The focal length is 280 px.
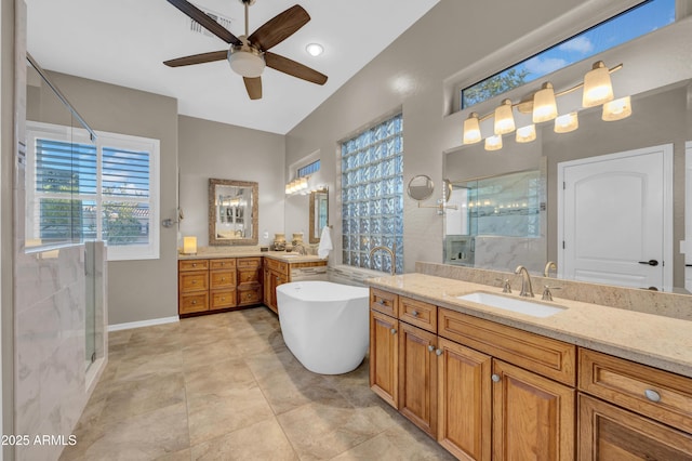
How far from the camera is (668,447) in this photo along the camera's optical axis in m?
0.83

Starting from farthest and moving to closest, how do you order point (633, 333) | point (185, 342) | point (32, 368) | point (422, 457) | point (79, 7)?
point (185, 342) → point (79, 7) → point (422, 457) → point (32, 368) → point (633, 333)

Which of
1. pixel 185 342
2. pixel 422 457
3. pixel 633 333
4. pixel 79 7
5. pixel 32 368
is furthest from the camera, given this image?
pixel 185 342

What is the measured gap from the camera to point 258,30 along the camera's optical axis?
1833 millimetres

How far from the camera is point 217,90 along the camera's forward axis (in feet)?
11.8

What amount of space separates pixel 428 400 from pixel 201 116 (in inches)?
191

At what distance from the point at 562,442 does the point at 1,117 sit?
8.08 ft

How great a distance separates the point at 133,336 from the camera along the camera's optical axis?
3.35 meters

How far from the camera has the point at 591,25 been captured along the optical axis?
155 centimetres

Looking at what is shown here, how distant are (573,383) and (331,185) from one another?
3.19m

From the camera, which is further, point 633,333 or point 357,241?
point 357,241

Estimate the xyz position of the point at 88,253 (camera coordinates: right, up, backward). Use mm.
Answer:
(-2162, -195, -2346)

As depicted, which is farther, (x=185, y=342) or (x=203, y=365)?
(x=185, y=342)

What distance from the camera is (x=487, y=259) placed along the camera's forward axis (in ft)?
6.54

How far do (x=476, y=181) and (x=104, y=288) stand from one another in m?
3.43

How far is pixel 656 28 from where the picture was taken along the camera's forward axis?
1.32 m

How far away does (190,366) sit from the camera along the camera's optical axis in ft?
8.59

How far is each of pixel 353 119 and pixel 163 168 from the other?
103 inches

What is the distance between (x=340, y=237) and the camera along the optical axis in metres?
3.67

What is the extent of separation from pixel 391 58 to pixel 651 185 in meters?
2.31

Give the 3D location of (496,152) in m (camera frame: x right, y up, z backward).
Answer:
(1.04, 0.54, -1.92)

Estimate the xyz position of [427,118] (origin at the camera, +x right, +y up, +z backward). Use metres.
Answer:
(0.70, 0.96, -2.40)

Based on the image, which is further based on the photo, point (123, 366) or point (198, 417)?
point (123, 366)
